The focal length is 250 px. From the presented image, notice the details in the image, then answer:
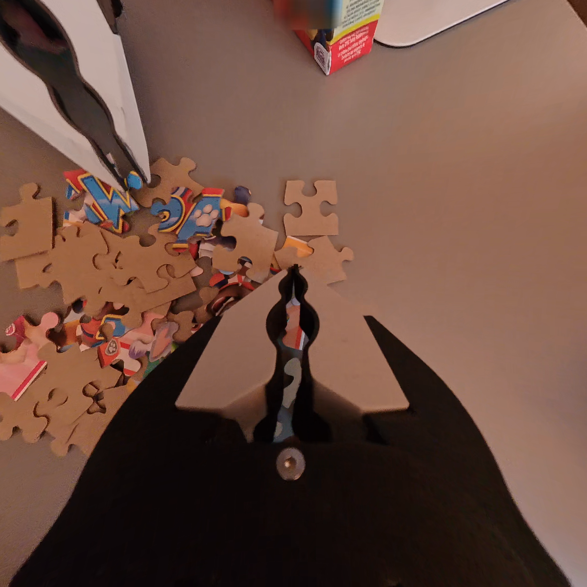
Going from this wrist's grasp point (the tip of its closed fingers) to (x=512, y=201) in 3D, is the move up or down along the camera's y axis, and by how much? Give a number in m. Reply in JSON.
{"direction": "up", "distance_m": 0.050}

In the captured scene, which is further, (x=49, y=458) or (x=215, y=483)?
(x=49, y=458)

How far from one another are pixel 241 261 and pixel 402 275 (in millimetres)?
107

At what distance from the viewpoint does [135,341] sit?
145 mm

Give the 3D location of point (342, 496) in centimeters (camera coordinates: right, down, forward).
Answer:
(0.9, 3.7, 4.5)

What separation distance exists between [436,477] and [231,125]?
0.702 feet

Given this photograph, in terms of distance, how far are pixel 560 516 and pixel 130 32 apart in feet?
1.416

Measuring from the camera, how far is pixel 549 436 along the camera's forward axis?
0.503 ft

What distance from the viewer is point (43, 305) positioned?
15.6 cm

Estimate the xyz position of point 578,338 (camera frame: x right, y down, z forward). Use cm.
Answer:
(18.7, 3.0, 16.2)

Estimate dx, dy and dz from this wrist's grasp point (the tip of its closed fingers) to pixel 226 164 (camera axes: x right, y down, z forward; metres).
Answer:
(-0.047, -0.075, 0.019)

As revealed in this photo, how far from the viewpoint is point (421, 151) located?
0.177 meters

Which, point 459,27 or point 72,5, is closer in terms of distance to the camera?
point 72,5

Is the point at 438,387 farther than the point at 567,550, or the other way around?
the point at 567,550

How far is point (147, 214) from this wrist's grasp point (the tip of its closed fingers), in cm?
10.7

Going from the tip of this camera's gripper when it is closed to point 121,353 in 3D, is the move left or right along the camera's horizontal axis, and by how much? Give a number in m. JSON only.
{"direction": "left", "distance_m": 0.104}

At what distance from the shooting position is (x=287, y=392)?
153 millimetres

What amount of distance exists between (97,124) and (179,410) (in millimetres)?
213

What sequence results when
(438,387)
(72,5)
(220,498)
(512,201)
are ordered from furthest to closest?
(512,201), (72,5), (438,387), (220,498)

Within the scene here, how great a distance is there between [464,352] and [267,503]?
16.3 centimetres

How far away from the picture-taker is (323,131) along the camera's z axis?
0.580 feet

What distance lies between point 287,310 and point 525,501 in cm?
18.3

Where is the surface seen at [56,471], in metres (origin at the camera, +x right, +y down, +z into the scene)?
(-0.139, 0.104, 0.144)

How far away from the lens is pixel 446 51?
187 mm

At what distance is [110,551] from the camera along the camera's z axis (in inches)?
1.53

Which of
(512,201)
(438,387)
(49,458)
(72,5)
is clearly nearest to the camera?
(438,387)

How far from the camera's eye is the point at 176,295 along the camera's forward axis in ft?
0.509
